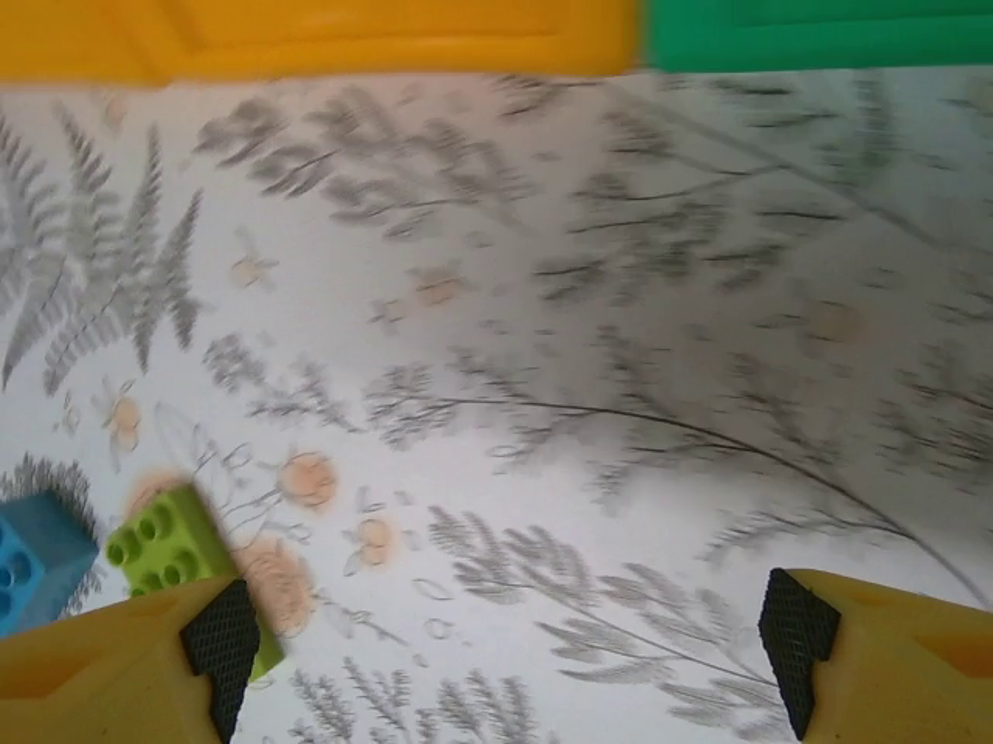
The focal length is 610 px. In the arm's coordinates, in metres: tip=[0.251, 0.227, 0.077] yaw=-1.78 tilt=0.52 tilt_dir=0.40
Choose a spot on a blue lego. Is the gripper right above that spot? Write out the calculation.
Blue lego: at (31, 566)
Where the gripper would land: (585, 505)
Offset right in the image ≈ -0.176 m
Offset up in the image ≈ -0.026 m
Image right, in the arm's axes = (cos(yaw), sin(yaw)) = (cos(-1.78), sin(-1.78)) = (-0.208, -0.978)
Image up, in the arm's axes = (-sin(yaw), cos(yaw)) = (0.978, -0.208)
Move = offset right × image right + offset up × image up = -0.176 × (-0.208, -0.978) + (-0.026) × (0.978, -0.208) = (0.011, 0.178) m
New position = tip + move = (0.251, 0.227) + (0.011, 0.178) = (0.262, 0.405) m
Length of the move = √(0.011² + 0.178²) = 0.178 m
Lined up (within 0.02 m)? 0.178 ≥ 0.02, so no
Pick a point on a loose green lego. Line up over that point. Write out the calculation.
Loose green lego: at (163, 543)
Where the gripper would land: (585, 505)
Offset right in the image ≈ -0.130 m
Offset up in the image ≈ -0.017 m
Image right, in the arm's axes = (cos(yaw), sin(yaw)) = (cos(-1.78), sin(-1.78)) = (-0.208, -0.978)
Image up, in the arm's axes = (-sin(yaw), cos(yaw)) = (0.978, -0.208)
Move = offset right × image right + offset up × image up = -0.130 × (-0.208, -0.978) + (-0.017) × (0.978, -0.208) = (0.010, 0.131) m
New position = tip + move = (0.251, 0.227) + (0.010, 0.131) = (0.261, 0.358) m
Length of the move = √(0.010² + 0.131²) = 0.131 m
Already lined up (within 0.02 m)? 0.131 ≥ 0.02, so no
